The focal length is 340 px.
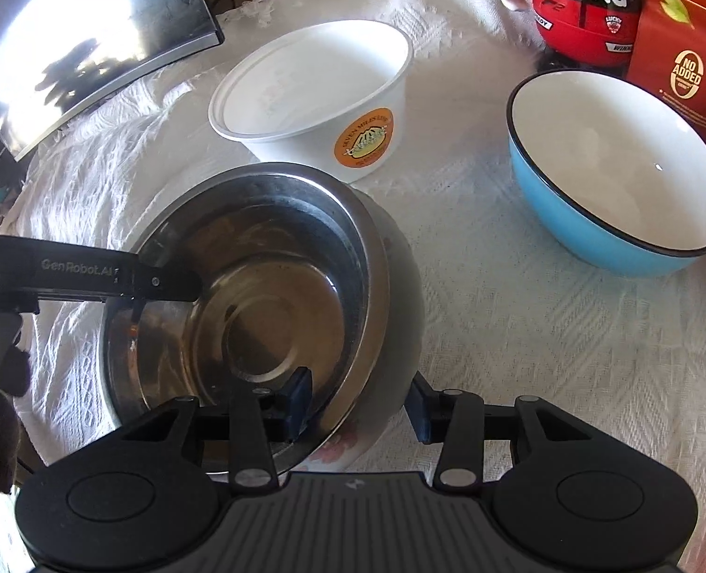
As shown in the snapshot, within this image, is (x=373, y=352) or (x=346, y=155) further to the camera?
(x=346, y=155)

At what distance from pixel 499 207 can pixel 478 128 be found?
80mm

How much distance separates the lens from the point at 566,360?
0.518 feet

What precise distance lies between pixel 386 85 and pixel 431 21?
0.580 feet

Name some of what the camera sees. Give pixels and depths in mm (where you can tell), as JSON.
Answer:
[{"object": "red carton", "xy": [679, 49]}, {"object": "blue bowl", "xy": [609, 175], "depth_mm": 191}, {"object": "white plastic tub", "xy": [314, 91], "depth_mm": 279}, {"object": "steel bowl", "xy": [258, 282], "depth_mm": 168}, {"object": "monitor", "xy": [95, 49]}]

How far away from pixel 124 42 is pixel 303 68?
0.837 ft

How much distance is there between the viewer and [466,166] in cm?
22.8

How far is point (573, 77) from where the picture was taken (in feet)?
0.51

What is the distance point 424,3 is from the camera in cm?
25.3

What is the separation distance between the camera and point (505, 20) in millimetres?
245

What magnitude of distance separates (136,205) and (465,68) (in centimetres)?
32.2

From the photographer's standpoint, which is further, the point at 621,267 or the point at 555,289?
the point at 555,289

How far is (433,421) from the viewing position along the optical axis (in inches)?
3.53

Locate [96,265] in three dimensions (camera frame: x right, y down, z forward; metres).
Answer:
(-0.116, -0.010, 0.127)

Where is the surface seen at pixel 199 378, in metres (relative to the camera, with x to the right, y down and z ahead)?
(-0.077, 0.046, 0.159)

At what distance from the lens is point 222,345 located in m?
0.17

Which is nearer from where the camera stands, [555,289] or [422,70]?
[555,289]

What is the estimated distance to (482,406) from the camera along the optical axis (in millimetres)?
81
